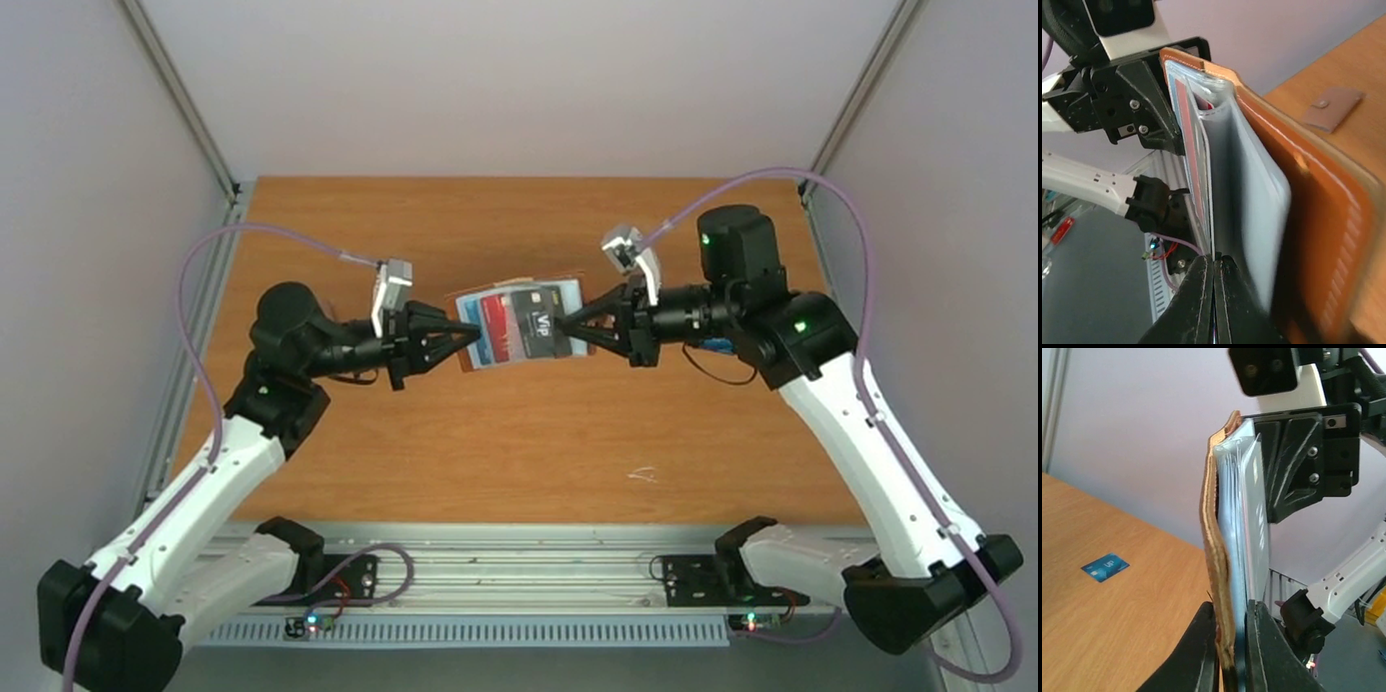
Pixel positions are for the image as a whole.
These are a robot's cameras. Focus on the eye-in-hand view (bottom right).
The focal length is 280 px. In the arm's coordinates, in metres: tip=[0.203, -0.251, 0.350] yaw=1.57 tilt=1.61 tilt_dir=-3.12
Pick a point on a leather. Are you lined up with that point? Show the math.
Leather: pixel (1213, 528)
Going straight down, the gripper lands at: (1232, 617)
Gap right in the image ≈ -0.018 m
Gap up in the image ≈ -0.002 m
Image right, in the arm's axes = (cos(yaw), sin(yaw)) = (cos(1.57), sin(1.57)) = (0.001, 1.000)
Image up, in the arm's axes = (-sin(yaw), cos(yaw)) = (-1.000, 0.001)
Move = gap right × image right + gap up × image up = -0.018 × (0.001, 1.000) + (-0.002) × (-1.000, 0.001) = (0.002, -0.018) m
Goal = tip + move = (0.203, -0.251) + (0.002, -0.018) = (0.205, -0.269) m
Distance to move = √(0.002² + (-0.018)²) = 0.018 m
Lined up (within 0.02 m)? 0.018 < 0.02, so yes
